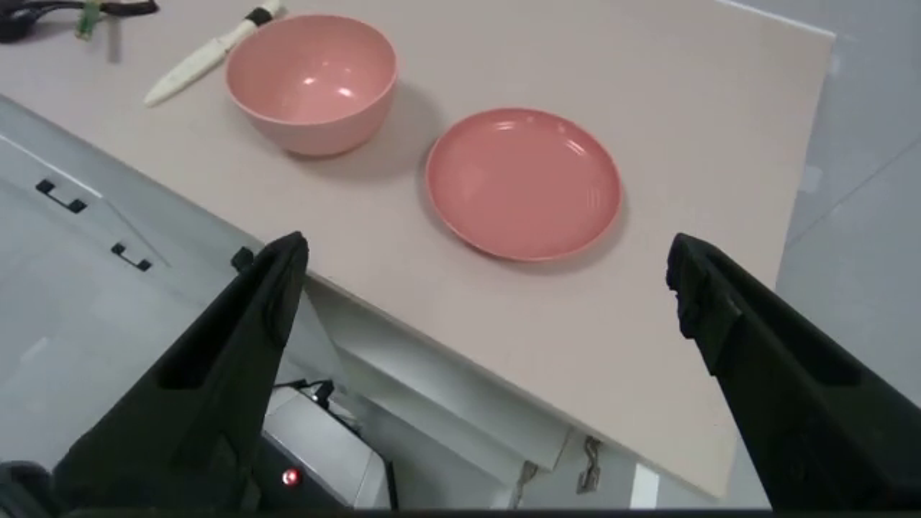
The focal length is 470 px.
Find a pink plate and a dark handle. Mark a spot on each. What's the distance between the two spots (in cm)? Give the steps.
Pink plate: pixel (523, 179), depth ~ 43.1 cm
Dark handle: pixel (46, 186), depth ~ 87.3 cm
Gap across the image ~ 82.9 cm
Depth gap = 87.3 - 43.1 = 44.2 cm
Total distance = sqrt(gap across the image**2 + depth gap**2) = sqrt(82.9**2 + 44.2**2) = 93.9 cm
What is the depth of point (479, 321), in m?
0.358
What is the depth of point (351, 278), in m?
0.374
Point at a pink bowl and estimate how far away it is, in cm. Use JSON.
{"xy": [311, 69], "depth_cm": 45.6}
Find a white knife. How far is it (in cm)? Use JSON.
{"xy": [196, 65], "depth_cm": 48.8}
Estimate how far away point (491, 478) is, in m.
0.994
